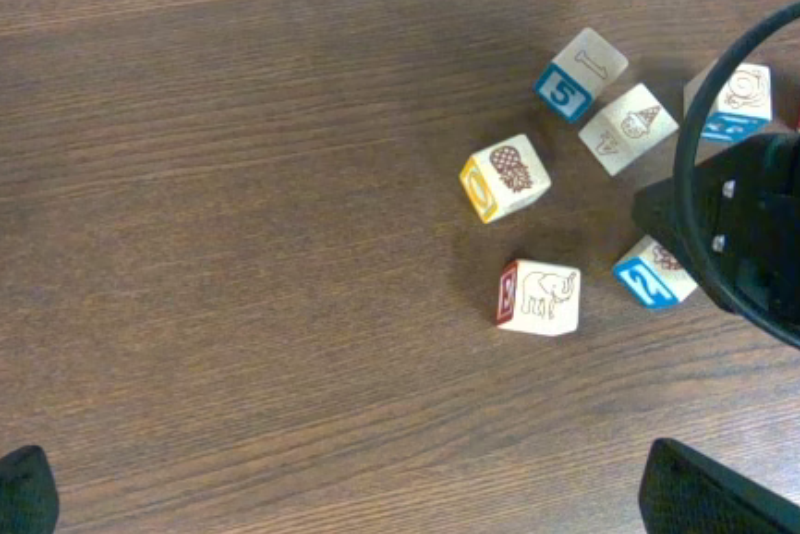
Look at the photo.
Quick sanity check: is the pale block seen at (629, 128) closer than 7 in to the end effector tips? no
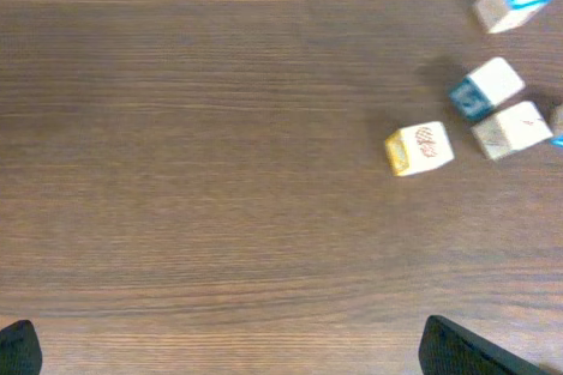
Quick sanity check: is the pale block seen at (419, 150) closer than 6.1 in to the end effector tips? no
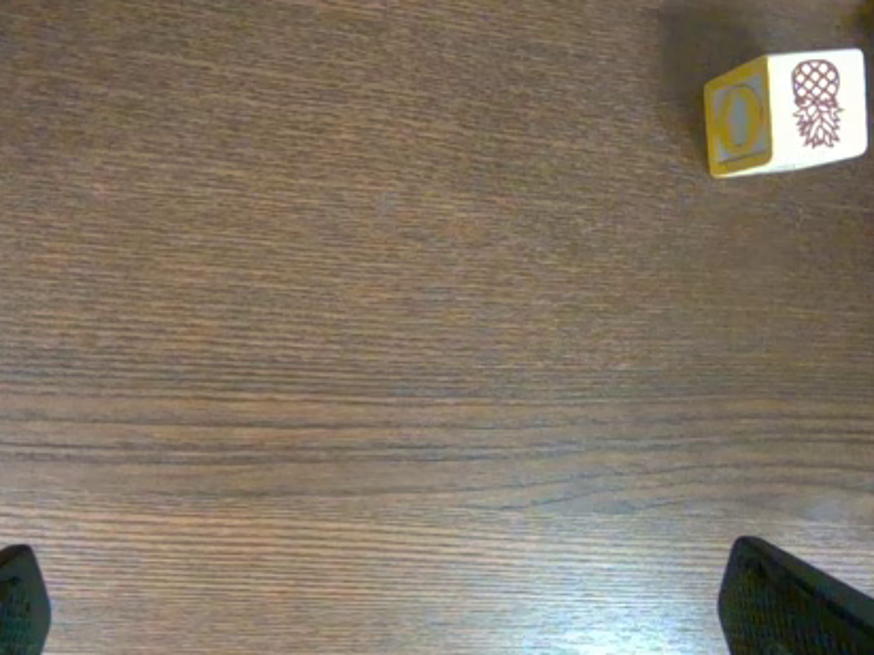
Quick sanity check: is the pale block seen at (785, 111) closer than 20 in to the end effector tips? yes
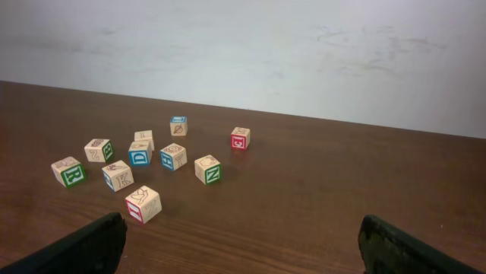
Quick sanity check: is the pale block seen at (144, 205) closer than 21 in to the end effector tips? yes
